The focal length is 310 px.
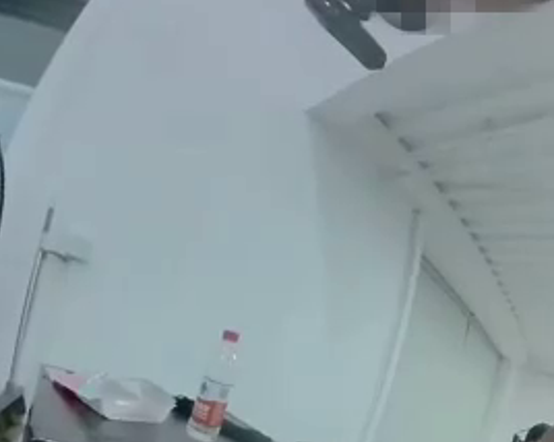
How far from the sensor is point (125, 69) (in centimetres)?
123.4

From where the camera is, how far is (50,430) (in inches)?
10.56

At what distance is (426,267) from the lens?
2.768 metres

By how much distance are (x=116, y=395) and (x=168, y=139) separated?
1.070 metres

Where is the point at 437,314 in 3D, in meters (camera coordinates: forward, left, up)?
(2.833, -1.478, -0.732)

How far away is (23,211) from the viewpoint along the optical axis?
0.854 meters

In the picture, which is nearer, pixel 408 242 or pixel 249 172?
pixel 249 172

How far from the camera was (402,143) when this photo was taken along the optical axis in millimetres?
2211

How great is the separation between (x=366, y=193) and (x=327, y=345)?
3.105 ft

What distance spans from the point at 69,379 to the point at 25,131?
3.055 feet

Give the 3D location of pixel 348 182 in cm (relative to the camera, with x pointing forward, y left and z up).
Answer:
(195.4, -40.3, 22.1)

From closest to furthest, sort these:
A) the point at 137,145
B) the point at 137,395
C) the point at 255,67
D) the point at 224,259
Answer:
the point at 137,395, the point at 137,145, the point at 224,259, the point at 255,67

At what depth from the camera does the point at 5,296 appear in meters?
0.733

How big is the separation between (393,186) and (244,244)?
1308 millimetres

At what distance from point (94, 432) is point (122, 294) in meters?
0.746

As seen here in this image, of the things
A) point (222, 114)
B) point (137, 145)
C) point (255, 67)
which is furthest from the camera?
point (255, 67)

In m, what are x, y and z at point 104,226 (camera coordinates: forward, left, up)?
(1.028, 0.599, 0.014)

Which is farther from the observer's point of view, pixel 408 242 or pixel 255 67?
pixel 408 242

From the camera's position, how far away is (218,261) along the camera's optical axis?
1.295 metres

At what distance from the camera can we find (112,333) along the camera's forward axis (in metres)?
0.951

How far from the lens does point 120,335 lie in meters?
0.968

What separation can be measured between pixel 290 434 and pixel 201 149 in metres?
1.434

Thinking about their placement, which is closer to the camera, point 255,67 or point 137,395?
point 137,395
